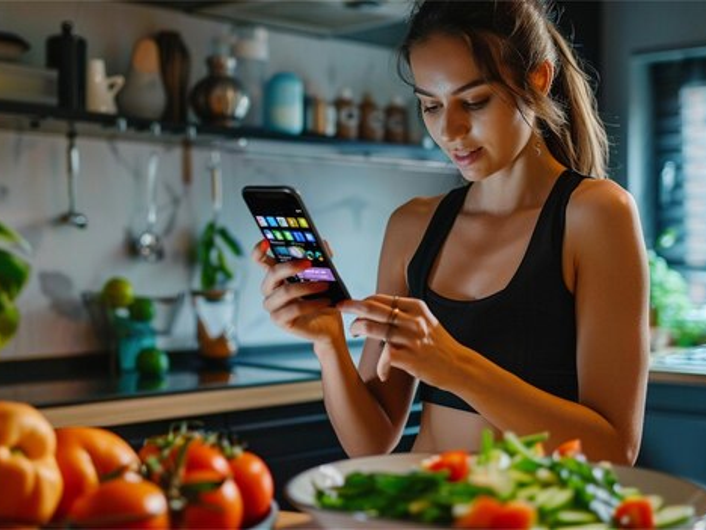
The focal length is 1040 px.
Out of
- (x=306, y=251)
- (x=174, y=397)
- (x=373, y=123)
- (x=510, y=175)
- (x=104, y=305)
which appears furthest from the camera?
(x=373, y=123)

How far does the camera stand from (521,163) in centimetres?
160

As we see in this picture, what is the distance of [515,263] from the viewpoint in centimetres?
155

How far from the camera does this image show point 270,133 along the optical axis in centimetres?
308

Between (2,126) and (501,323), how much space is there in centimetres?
174

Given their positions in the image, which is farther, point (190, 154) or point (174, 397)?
point (190, 154)

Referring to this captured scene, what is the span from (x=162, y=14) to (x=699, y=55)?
191cm

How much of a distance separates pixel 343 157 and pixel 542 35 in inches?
82.1

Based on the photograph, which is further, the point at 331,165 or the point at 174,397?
the point at 331,165

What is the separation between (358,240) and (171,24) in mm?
1027

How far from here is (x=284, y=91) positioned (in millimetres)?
3213

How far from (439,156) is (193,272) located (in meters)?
1.01

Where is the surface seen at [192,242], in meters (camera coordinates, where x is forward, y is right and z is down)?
(3.23, -0.50, -0.07)

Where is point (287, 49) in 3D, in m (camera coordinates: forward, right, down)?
(3.49, -0.22, -0.72)

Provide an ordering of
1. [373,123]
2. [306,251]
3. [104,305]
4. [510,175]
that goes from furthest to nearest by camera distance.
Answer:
[373,123]
[104,305]
[510,175]
[306,251]

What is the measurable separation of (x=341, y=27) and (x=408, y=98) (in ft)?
1.75

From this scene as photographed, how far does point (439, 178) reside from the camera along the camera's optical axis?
158 inches

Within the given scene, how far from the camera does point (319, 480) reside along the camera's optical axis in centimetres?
97

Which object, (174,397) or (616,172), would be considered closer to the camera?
(174,397)

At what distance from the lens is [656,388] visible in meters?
3.17

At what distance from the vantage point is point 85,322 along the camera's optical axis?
117 inches

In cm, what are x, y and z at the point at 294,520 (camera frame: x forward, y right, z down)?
(111, -6, 27)

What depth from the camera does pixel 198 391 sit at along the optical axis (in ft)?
8.24
